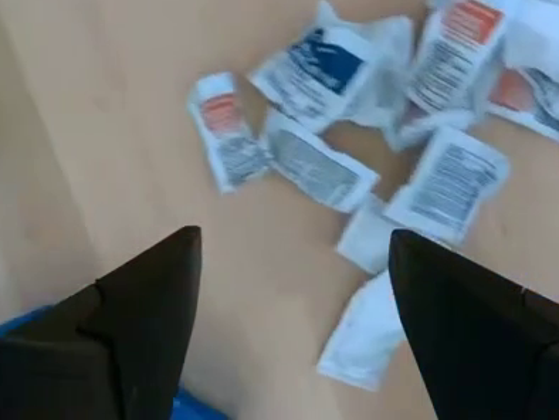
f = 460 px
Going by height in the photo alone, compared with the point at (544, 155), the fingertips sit lower.
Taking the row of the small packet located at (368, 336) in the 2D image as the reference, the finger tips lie above it.
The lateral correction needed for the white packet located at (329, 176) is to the right.
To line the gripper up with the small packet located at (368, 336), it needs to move 4.7 centimetres right.
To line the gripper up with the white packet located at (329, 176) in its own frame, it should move 2.4 centimetres right and 2.2 centimetres down.
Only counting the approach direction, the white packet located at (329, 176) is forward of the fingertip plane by 10.8 centimetres.
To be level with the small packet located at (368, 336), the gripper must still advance 9.6 centimetres.
